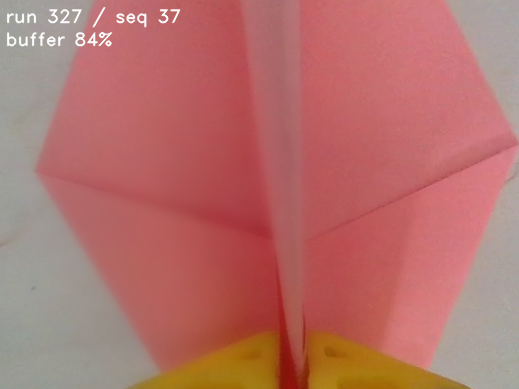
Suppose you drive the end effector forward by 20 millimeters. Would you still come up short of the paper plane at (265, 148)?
Yes.
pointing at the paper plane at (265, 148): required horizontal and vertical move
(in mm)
8 millimeters left / 36 millimeters up.
